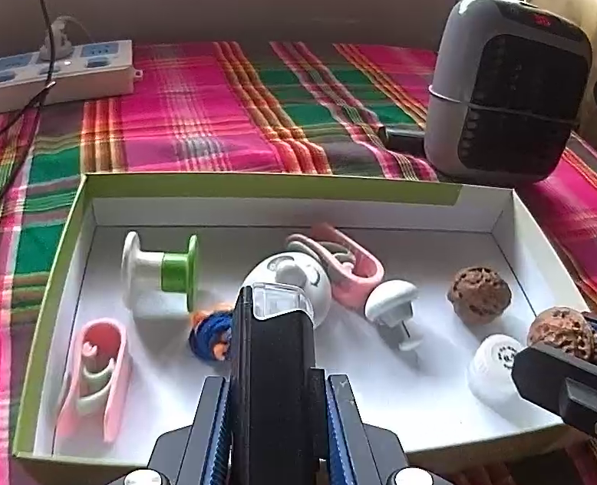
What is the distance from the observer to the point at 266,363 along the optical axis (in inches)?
4.26

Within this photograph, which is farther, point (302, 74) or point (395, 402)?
point (302, 74)

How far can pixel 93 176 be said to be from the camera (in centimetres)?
21.9

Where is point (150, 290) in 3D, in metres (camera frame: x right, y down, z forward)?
(-0.063, 0.020, 0.194)

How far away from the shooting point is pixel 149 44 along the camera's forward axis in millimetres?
496

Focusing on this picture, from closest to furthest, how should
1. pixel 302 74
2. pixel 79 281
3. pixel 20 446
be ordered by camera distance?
pixel 20 446, pixel 79 281, pixel 302 74

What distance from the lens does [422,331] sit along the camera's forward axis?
220 mm

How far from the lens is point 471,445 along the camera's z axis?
5.63 inches

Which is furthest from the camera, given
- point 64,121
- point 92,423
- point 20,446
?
point 64,121

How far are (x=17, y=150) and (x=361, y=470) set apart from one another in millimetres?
319

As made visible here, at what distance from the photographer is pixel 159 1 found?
0.471 m

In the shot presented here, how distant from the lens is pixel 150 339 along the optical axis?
0.194m

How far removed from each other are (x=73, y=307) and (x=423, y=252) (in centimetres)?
18.6

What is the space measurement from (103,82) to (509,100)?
30.9 centimetres

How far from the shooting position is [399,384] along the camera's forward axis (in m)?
0.196

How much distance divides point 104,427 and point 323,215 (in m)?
0.158

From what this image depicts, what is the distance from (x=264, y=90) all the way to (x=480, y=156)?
195mm

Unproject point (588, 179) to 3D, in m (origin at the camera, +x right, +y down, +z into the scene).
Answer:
(0.272, -0.062, 0.381)

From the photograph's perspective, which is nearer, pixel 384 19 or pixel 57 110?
pixel 57 110

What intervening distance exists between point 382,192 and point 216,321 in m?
0.119

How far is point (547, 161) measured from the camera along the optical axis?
0.315m

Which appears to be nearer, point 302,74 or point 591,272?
point 591,272

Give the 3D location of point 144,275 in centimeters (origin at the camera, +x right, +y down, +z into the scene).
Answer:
(-6.4, 1.3, 19.1)
